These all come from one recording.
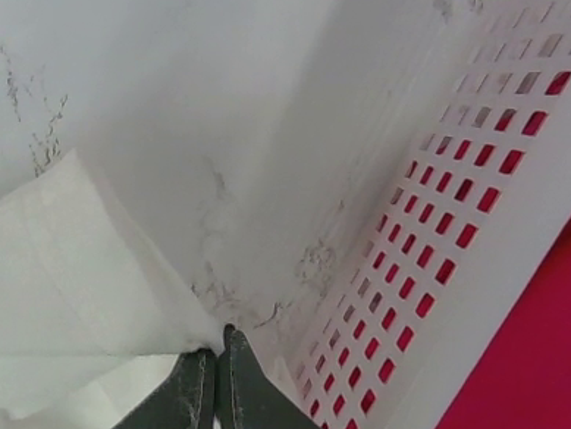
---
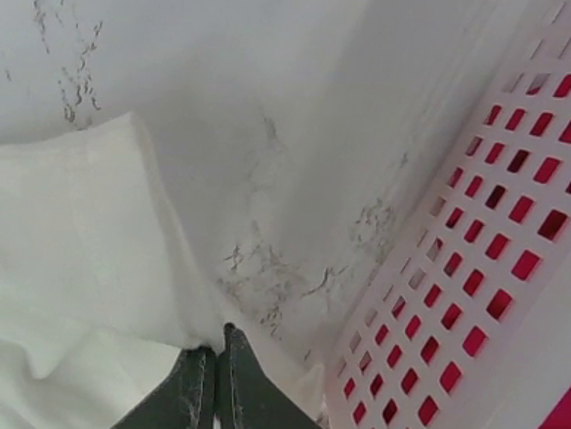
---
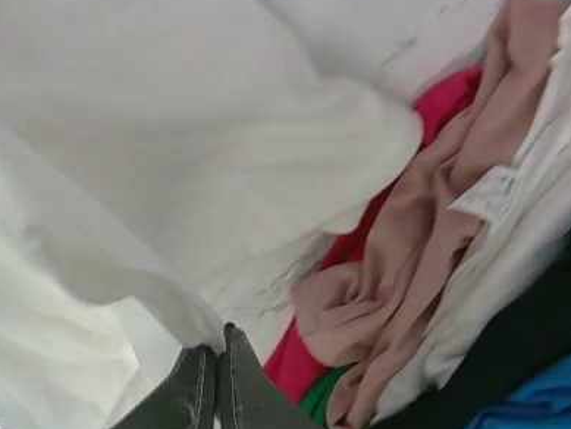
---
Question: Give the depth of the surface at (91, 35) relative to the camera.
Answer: about 22.3 centimetres

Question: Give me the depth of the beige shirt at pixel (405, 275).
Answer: about 26.6 centimetres

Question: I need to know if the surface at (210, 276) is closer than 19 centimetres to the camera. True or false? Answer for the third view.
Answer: false

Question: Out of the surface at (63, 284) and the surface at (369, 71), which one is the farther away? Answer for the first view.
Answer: the surface at (369, 71)

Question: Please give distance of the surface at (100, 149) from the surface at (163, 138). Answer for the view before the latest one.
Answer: about 2.0 centimetres

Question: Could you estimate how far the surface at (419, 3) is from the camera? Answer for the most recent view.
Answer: about 26.7 centimetres

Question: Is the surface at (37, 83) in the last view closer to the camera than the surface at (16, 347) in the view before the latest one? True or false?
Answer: false

